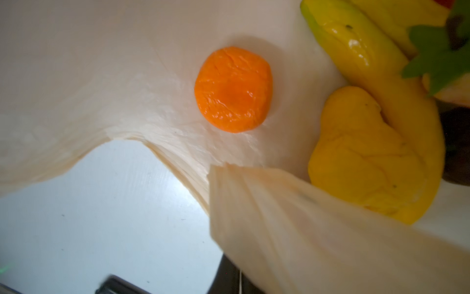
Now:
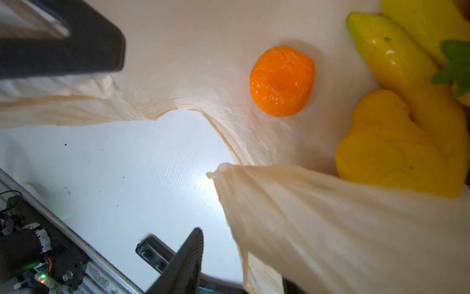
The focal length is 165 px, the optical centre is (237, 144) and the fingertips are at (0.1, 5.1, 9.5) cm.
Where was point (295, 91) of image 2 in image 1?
[251, 103]
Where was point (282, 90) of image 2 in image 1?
[235, 104]
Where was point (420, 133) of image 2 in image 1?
[398, 141]
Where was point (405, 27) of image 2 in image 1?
[366, 11]
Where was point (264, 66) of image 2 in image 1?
[208, 77]
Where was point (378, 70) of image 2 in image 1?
[342, 63]
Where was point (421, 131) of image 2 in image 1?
[398, 136]
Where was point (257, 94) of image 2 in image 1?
[206, 112]
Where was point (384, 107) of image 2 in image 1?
[354, 111]
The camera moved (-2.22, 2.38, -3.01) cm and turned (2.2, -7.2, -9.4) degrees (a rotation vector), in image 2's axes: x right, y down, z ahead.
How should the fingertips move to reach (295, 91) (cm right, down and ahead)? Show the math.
In image 1: (251, 103)
Lens distortion: small
With the camera's turn undone = (251, 103) rotated by (-2.2, 7.2, 9.4) degrees = (278, 113)
Parallax in y = 113 − 91 = 22 px
Pixels from centre = 113 − 144 = -31 px
Depth = (focal length × move down − pixels from centre × move ahead) ÷ parallax = (165 × 2.38 − (-31) × (-3.01)) ÷ 22 = (392.7 − 93.31) ÷ 22 = 299.39 ÷ 22 = 13.6 cm
Right of the camera ≈ 4.8 cm
Down from the camera ≈ -4.1 cm
From the fingertips = (right, down, depth) − fingertips = (4.8, -4.1, 13.6) − (0.1, 5.1, 9.5) = (4.7, -9.2, 4.1) cm
Between the fingers? no
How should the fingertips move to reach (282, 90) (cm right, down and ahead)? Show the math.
In image 1: (235, 104)
Lens distortion: small
With the camera's turn undone = (235, 104) rotated by (-2.2, 7.2, 9.4) degrees = (262, 112)
Parallax in y = 112 − 90 = 22 px
Pixels from centre = 112 − 144 = -32 px
Depth = (focal length × move down − pixels from centre × move ahead) ÷ parallax = (165 × 2.38 − (-32) × (-3.01)) ÷ 22 = (392.7 − 96.32) ÷ 22 = 296.38 ÷ 22 = 13.5 cm
Right of the camera ≈ 3.7 cm
Down from the camera ≈ -4.1 cm
From the fingertips = (right, down, depth) − fingertips = (3.7, -4.1, 13.5) − (0.1, 5.1, 9.5) = (3.6, -9.2, 4.0) cm
Between the fingers? no
